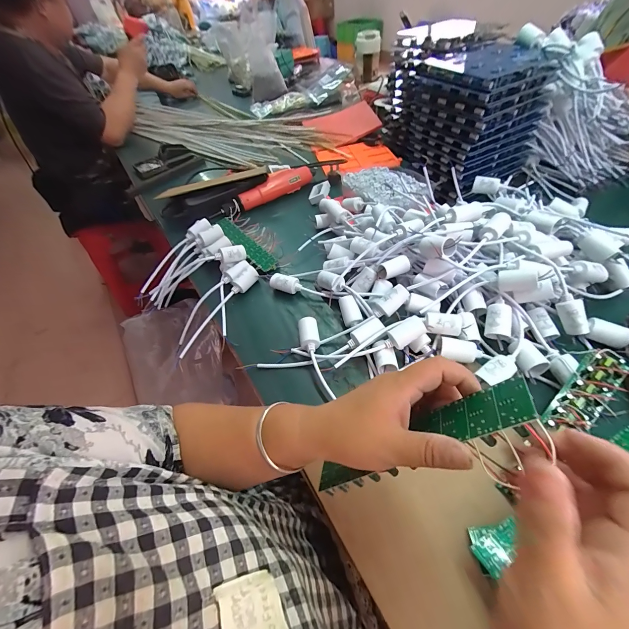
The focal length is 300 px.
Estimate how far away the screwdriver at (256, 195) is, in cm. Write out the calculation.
Edges: (212, 214), (313, 173)
Real size parallel to the image plane ~ 26.0 cm
Size in pixels = sqrt((313 - 212)**2 + (214 - 173)**2) = 109 px
Depth = focal length * real size / size in pixels = 300 * 26.0 / 109 = 71.6 cm
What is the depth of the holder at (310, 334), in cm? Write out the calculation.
Edges: (304, 317), (309, 352)
Real size parallel to the image plane ~ 5.3 cm
Size in pixels = sqrt((309 - 304)**2 + (352 - 317)**2) = 35 px
Depth = focal length * real size / size in pixels = 300 * 5.3 / 35 = 45.4 cm
